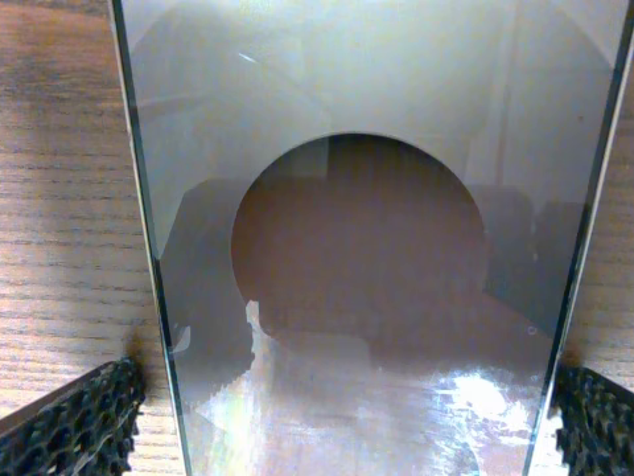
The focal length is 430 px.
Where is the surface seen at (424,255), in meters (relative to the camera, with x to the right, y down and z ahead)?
(0.020, 0.003, 0.077)

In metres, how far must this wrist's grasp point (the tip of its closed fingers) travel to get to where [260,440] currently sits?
0.02

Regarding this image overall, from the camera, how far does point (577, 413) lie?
0.274ft

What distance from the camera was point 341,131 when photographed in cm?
7.0

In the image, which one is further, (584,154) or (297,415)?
(297,415)

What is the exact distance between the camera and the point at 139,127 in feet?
0.25

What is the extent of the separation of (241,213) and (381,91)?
32 millimetres

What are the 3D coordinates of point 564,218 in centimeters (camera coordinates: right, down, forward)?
(4.4, -0.3, 7.1)

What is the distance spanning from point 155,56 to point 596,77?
0.07 metres

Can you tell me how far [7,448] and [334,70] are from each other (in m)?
0.07

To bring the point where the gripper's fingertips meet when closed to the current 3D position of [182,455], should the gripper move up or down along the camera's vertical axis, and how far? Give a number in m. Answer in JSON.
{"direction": "down", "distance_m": 0.019}

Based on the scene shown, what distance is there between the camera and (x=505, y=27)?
0.06m

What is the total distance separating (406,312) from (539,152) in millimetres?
37

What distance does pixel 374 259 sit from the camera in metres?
0.08

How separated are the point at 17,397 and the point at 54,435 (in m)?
0.04

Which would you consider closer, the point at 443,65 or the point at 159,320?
the point at 443,65

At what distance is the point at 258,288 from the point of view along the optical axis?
0.08 metres

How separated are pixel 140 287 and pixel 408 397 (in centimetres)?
6.1

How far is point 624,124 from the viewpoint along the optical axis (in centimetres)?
7.1

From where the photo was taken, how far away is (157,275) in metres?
0.09

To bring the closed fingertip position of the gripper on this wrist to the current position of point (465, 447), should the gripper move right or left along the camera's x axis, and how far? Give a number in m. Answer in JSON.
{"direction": "right", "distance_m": 0.024}

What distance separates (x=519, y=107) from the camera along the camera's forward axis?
6.5 cm

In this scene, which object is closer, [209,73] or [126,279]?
[209,73]

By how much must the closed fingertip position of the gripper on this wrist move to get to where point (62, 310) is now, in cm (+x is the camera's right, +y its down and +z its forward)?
(-6.4, -1.8, 0.4)

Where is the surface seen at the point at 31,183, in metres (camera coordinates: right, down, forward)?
(-0.056, -0.011, 0.089)
